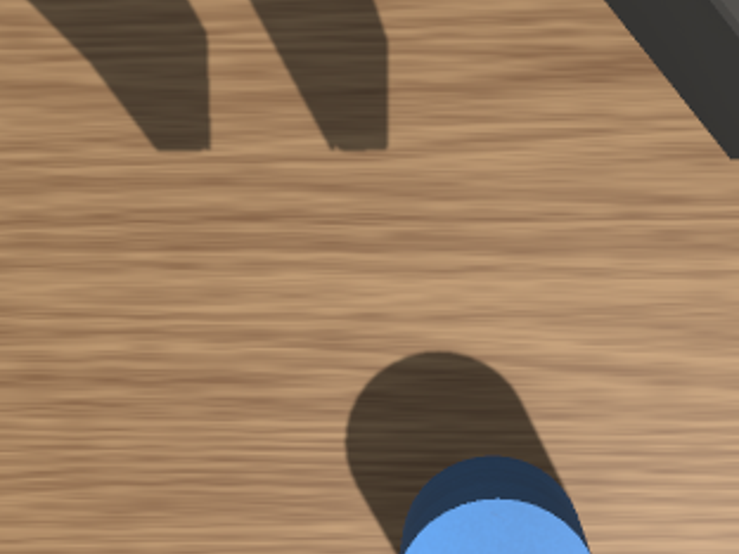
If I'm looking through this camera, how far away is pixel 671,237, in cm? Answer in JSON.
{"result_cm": 18.8}
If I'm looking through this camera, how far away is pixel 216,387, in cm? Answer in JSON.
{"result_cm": 19.6}
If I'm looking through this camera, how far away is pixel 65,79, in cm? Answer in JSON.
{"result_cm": 19.3}
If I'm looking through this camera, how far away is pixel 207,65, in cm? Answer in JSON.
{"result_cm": 19.2}
